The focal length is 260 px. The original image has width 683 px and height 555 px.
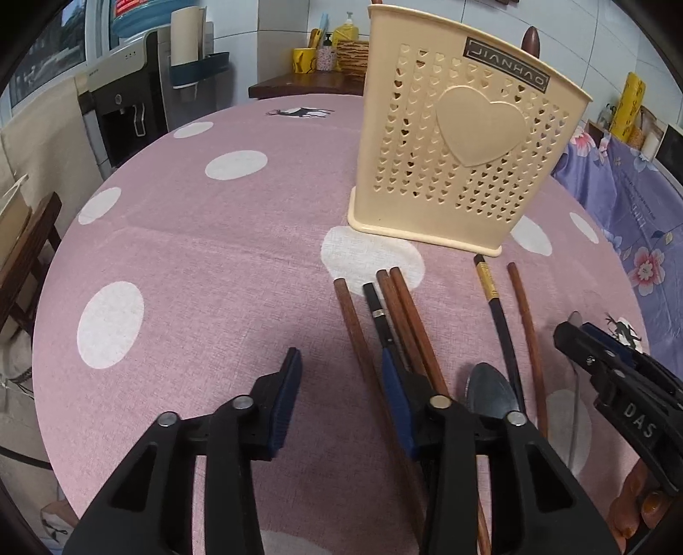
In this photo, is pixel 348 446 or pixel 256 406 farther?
pixel 348 446

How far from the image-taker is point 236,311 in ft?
0.467

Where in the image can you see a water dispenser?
(124, 107)

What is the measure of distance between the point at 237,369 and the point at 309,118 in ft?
1.228

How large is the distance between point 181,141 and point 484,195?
1.291 feet

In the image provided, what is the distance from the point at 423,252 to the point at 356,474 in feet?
0.491

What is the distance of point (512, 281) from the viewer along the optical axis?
0.578 ft

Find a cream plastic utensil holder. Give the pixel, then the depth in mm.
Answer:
[461,154], 128 mm

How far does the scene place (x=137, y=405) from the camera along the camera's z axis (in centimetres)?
10.0

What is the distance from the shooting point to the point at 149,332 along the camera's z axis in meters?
0.127

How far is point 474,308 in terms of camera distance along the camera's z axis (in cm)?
15.8

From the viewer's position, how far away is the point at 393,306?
14.8 cm

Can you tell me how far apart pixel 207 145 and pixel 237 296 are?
256 millimetres

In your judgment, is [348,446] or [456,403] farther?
[348,446]

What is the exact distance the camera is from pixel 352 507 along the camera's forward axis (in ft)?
0.285

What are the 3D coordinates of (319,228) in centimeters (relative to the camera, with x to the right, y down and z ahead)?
(-1.6, -4.2, 18.8)

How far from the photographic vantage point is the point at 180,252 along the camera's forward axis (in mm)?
165

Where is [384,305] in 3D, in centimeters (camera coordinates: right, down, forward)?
(2.5, 1.2, 15.4)

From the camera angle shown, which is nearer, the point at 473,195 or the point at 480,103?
the point at 480,103

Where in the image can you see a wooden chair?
[26, 256]

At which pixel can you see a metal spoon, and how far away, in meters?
(489,391), 0.107 meters
